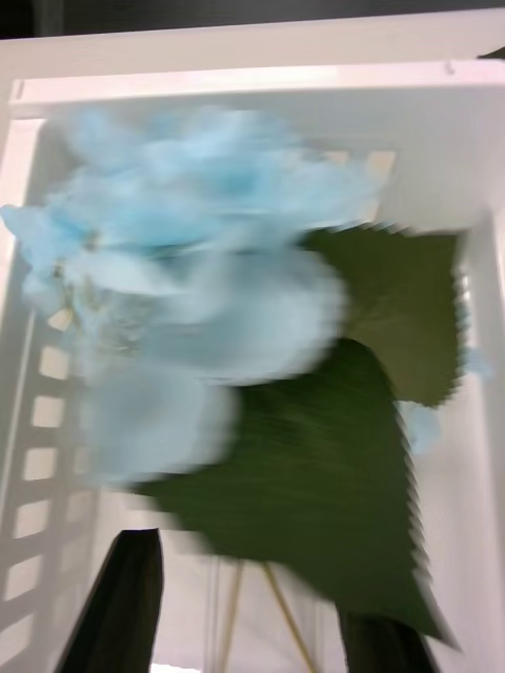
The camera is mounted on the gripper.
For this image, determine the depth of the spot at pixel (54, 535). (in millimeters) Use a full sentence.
The camera sees the spot at pixel (54, 535) at a depth of 219 millimeters.
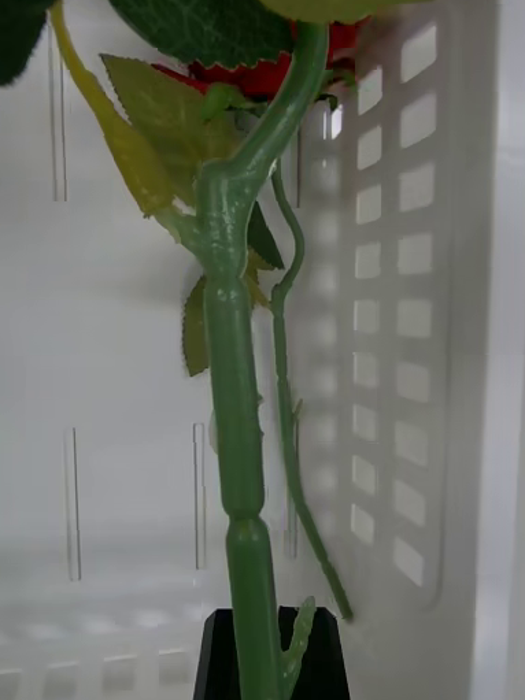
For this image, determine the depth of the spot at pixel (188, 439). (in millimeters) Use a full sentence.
The camera sees the spot at pixel (188, 439) at a depth of 260 millimeters.
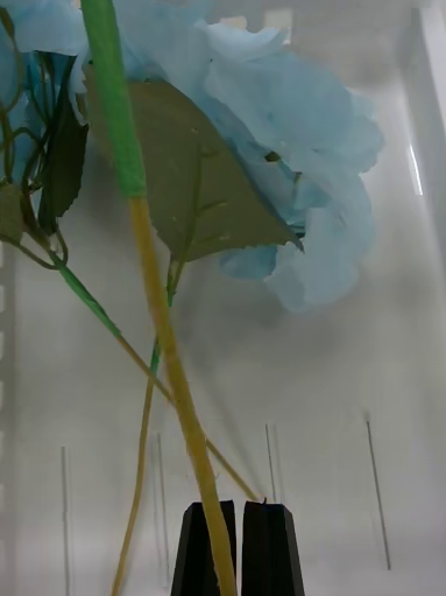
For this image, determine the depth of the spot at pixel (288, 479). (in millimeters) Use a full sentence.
The camera sees the spot at pixel (288, 479) at a depth of 229 millimeters.
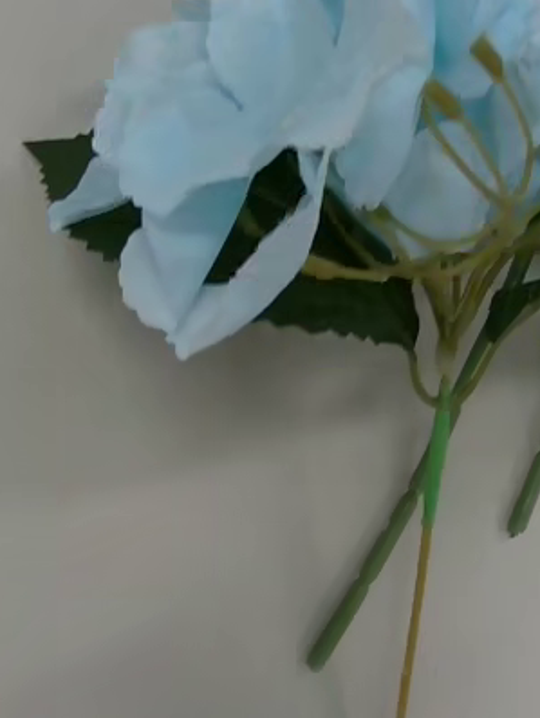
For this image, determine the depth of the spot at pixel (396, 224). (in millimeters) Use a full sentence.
The camera sees the spot at pixel (396, 224) at a depth of 154 millimeters.
